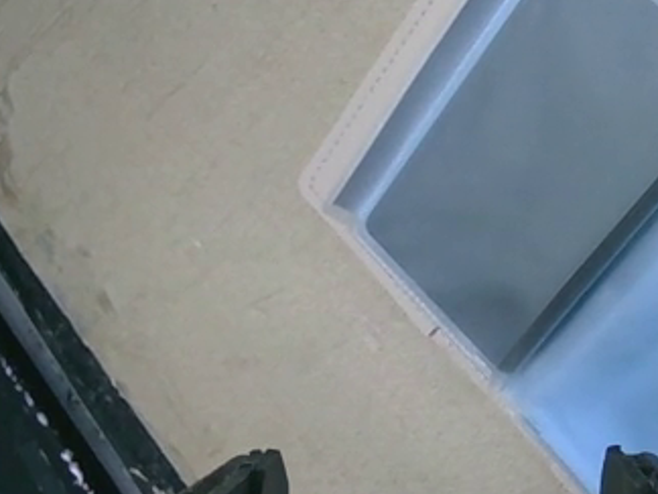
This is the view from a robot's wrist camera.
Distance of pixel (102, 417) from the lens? Pixel (102, 417) sits about 31.3 centimetres away.
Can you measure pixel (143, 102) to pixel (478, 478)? I'd say 16.0 centimetres.
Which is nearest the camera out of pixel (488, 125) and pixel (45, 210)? Going with pixel (488, 125).
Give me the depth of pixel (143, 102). Pixel (143, 102) sits about 29.3 centimetres away.
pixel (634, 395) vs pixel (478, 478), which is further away Pixel (478, 478), I'd say.
